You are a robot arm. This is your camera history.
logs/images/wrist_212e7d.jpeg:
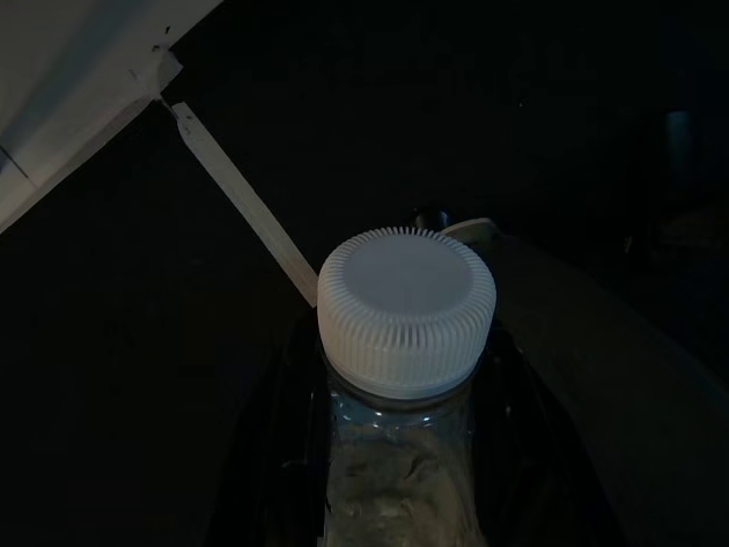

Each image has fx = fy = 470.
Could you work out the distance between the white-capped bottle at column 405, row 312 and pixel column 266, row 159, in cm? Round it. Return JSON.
{"answer_cm": 56}
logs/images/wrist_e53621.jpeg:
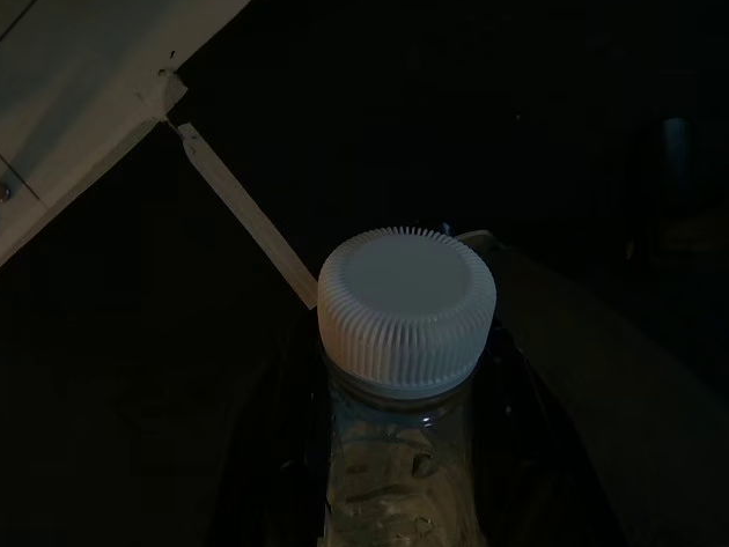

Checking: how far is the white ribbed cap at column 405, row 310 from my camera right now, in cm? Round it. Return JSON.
{"answer_cm": 7}
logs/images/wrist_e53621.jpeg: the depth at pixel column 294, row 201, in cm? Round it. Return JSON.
{"answer_cm": 60}
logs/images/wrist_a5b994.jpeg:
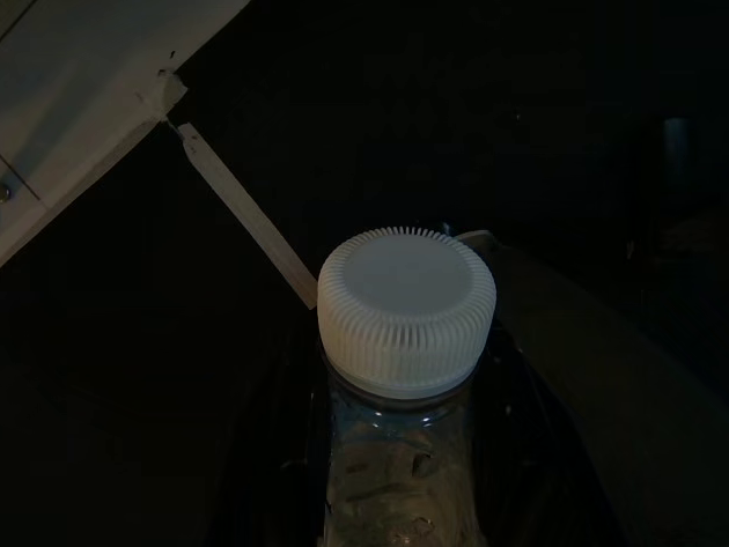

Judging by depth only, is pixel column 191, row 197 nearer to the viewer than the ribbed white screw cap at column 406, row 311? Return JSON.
{"answer": false}
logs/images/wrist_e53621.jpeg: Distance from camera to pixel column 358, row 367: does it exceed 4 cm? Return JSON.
{"answer": true}
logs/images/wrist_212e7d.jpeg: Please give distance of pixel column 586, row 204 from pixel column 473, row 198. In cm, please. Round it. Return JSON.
{"answer_cm": 13}
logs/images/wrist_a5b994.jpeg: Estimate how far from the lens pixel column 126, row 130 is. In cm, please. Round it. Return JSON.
{"answer_cm": 55}
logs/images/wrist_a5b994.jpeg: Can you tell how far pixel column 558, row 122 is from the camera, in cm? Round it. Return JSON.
{"answer_cm": 55}
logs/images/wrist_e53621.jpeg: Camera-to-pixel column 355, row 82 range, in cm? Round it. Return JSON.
{"answer_cm": 56}
